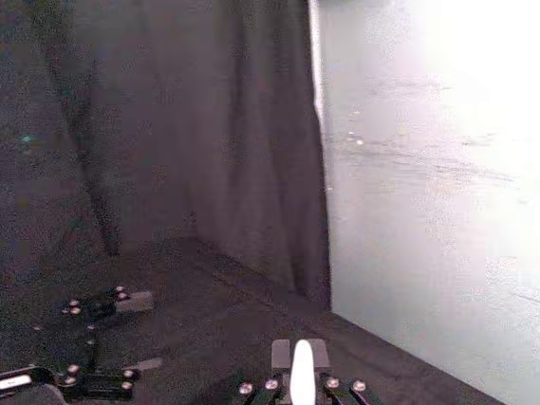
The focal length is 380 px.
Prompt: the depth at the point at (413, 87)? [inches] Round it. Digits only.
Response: 26

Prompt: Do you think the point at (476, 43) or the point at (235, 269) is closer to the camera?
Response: point at (476, 43)

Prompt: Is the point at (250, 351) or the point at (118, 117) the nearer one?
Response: point at (250, 351)

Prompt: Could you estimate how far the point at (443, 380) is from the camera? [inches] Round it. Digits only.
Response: 15

